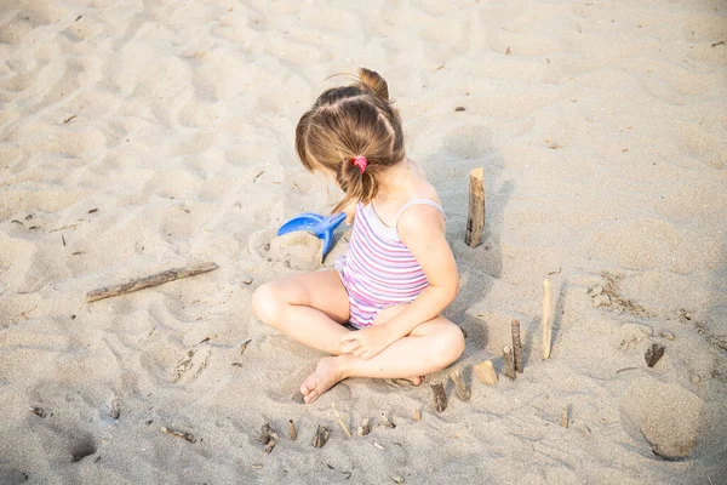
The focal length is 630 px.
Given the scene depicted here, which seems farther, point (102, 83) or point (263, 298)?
point (102, 83)

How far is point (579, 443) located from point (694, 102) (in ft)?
7.89

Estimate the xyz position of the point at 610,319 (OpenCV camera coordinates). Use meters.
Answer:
(0.98, 0.31, 2.52)

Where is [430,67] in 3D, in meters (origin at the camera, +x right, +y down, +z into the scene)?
(0.45, -1.18, 4.27)

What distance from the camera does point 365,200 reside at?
7.68 ft

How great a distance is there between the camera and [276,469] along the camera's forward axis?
7.03 feet

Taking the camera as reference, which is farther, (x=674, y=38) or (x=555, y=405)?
(x=674, y=38)

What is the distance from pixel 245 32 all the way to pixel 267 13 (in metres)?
0.30

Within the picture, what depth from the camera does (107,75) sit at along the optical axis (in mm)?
4465

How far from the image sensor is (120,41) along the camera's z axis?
4750mm

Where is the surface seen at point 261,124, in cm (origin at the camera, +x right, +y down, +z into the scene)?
(-65, -75, 400)

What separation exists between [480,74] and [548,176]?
1.10 metres

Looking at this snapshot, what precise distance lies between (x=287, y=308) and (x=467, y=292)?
0.81 metres

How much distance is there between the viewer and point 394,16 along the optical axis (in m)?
4.73

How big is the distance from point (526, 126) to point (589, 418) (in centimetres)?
201

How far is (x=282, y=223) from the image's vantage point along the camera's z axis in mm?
3301

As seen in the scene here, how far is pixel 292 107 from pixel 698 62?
2.55 metres

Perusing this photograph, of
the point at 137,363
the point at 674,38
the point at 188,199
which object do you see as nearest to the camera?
the point at 137,363

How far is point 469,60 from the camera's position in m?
4.25

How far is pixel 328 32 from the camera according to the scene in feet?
15.4

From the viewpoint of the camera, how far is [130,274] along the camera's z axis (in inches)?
120

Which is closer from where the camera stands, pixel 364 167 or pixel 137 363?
pixel 364 167

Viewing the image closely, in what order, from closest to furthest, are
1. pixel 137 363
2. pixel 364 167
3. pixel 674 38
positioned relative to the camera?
pixel 364 167 < pixel 137 363 < pixel 674 38
